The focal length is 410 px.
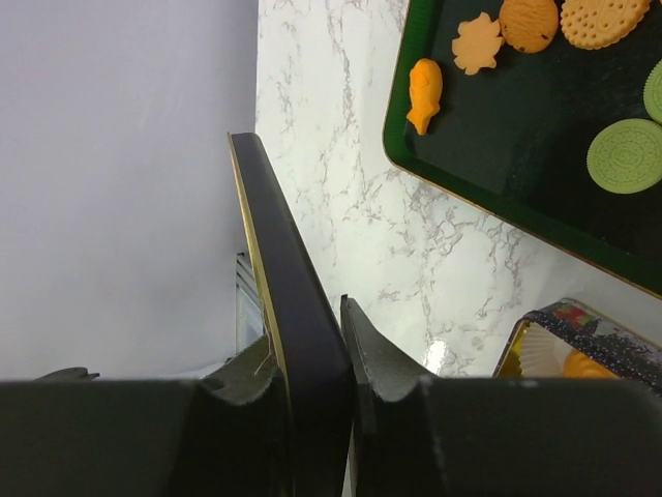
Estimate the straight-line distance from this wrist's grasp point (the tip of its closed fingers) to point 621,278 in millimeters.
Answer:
206

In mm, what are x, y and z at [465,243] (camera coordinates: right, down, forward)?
(125, -5, 369)

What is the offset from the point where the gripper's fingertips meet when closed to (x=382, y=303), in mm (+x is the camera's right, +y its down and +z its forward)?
(66, 44, 335)

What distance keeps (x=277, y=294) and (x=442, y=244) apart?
0.324 meters

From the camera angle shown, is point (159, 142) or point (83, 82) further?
point (159, 142)

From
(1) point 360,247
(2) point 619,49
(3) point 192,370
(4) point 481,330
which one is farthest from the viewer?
(3) point 192,370

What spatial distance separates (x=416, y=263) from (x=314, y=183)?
0.691 feet

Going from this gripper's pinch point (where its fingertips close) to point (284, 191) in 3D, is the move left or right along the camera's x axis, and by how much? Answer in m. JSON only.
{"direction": "left", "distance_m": 0.068}

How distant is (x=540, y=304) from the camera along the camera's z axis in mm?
318

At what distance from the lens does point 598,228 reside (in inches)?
10.65

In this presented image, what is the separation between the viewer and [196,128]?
2.362 ft

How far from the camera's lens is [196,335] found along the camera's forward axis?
2.950 ft

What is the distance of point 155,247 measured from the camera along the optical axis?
768mm

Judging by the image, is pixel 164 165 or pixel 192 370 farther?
pixel 192 370

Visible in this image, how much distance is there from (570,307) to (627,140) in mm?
115

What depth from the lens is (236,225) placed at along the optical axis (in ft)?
2.763

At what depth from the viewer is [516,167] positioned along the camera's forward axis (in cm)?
31.3

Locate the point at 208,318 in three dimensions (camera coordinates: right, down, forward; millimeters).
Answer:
(-268, 153, 899)

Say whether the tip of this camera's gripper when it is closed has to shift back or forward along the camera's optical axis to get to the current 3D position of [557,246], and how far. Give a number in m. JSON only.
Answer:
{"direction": "forward", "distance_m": 0.127}

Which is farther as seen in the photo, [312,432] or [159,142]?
[159,142]

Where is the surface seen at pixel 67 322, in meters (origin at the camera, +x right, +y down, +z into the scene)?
(-0.479, 0.134, 0.734)

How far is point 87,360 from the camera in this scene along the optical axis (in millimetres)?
783

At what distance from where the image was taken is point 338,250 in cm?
54.5

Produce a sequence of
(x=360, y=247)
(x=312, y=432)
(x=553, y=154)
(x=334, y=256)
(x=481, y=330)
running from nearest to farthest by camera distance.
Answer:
(x=312, y=432) < (x=553, y=154) < (x=481, y=330) < (x=360, y=247) < (x=334, y=256)

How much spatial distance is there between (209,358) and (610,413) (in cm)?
99.1

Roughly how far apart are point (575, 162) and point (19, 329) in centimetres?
84.5

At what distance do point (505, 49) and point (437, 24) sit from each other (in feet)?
0.251
